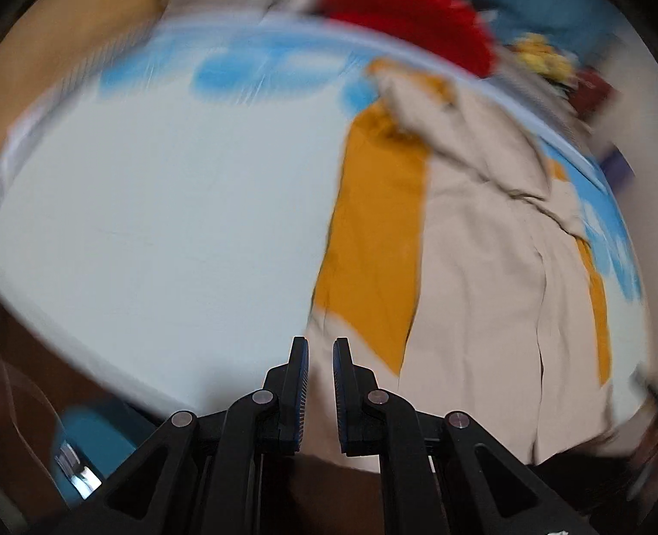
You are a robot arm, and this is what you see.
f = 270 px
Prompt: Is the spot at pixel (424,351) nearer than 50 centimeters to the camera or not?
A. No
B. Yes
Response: B

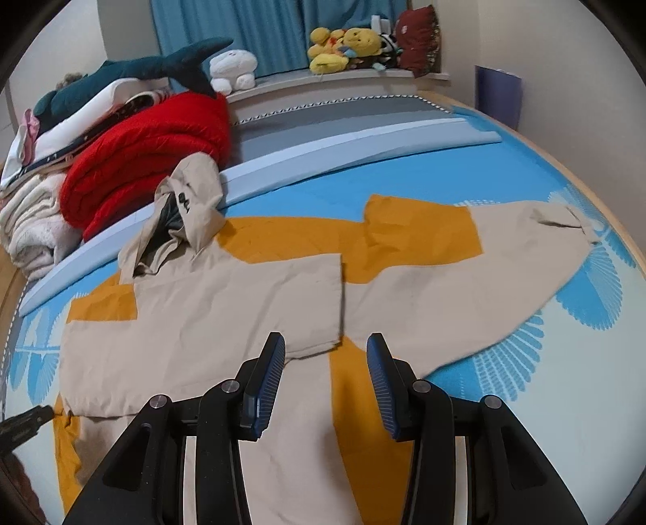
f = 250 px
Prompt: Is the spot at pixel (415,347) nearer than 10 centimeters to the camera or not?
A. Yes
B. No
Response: B

